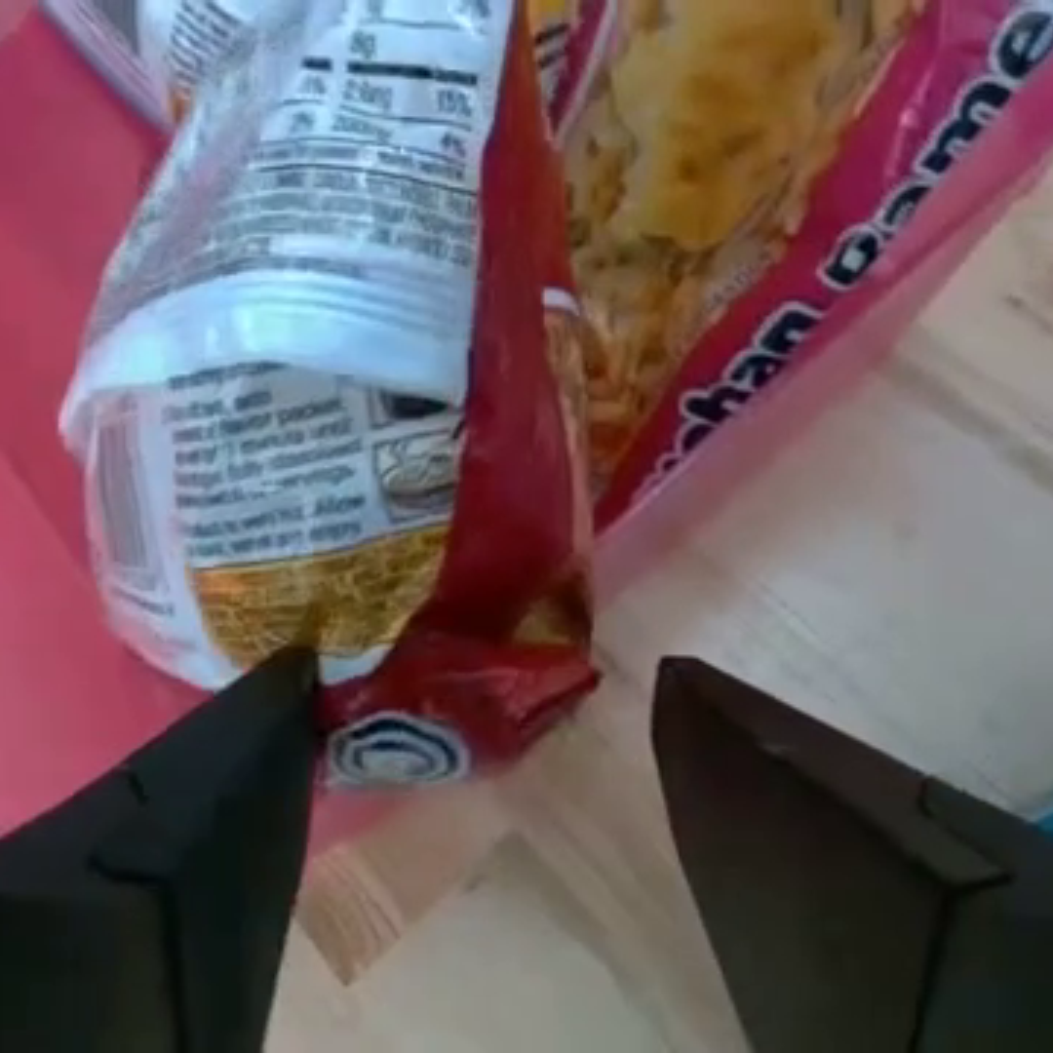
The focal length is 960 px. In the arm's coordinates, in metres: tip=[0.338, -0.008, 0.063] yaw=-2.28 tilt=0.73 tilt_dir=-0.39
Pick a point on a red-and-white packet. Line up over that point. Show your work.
Red-and-white packet: at (343, 410)
Where the gripper would land: (491, 693)
Gap right in the picture: about -0.010 m
Gap up in the picture: about 0.026 m
Picture right, in the arm's axes = (cos(yaw), sin(yaw)) = (cos(-2.28), sin(-2.28)) = (-0.651, -0.759)
Picture up, in the arm's axes = (-sin(yaw), cos(yaw)) = (0.759, -0.651)
Move = gap right * picture right + gap up * picture up = -0.010 * (-0.651, -0.759) + 0.026 * (0.759, -0.651) = (0.026, -0.009) m
Target = tip + move = (0.338, -0.008) + (0.026, -0.009) = (0.364, -0.017) m
Distance to move = sqrt(0.026^2 + (-0.009)^2) = 0.028 m
Already lined up (within 0.02 m)? 0.028 >= 0.02, so no
